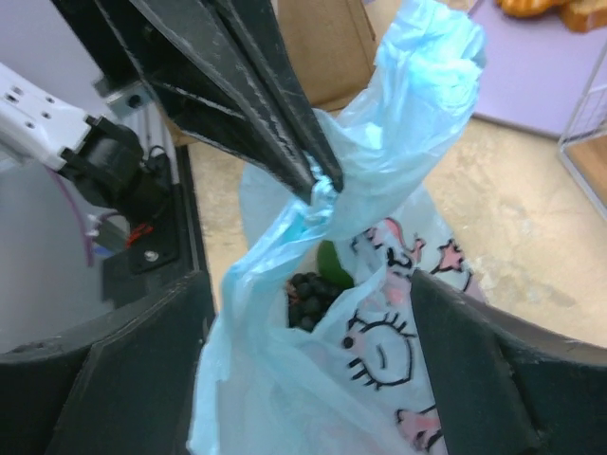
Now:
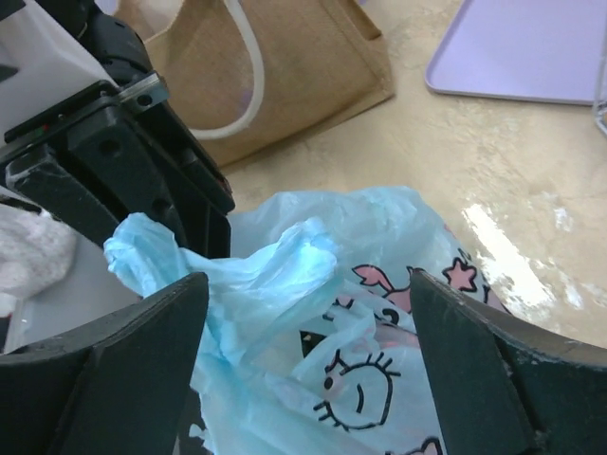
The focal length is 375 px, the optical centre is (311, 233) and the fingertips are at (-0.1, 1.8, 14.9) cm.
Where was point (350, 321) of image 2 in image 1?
[365, 274]
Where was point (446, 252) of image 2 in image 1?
[442, 232]
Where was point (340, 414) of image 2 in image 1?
[374, 370]
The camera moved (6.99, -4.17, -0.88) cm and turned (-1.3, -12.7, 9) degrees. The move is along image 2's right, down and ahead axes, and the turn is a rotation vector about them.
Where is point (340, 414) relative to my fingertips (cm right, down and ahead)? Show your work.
In image 1: (374, 370)
Lens distortion: small
Without the rotation = (374, 370) rotated by (1.3, 12.7, -9) degrees = (485, 351)
Shift in x = 485 − 340 = 145 px
Pixels from centre = 485 − 311 = 174 px
Depth = (focal length × move right − pixels from centre × move ahead) / shift = (375 × 6.99 − 174 × (-0.88)) / 145 = (2621.25 − (-153.12)) / 145 = 2774.37 / 145 = 19.1 cm
Right of the camera = (x − centre x) × depth / focal length = (340 − 311) × 19.1 / 375 = 1.5 cm
Down from the camera = (y − centre y) × depth / focal length = (414 − 233) × 19.1 / 375 = 9.2 cm
From the fingertips = (right, down, depth) − fingertips = (1.5, 9.2, 19.1) − (-0.1, 1.8, 14.9) = (1.6, 7.4, 4.2) cm
Between the fingers? no
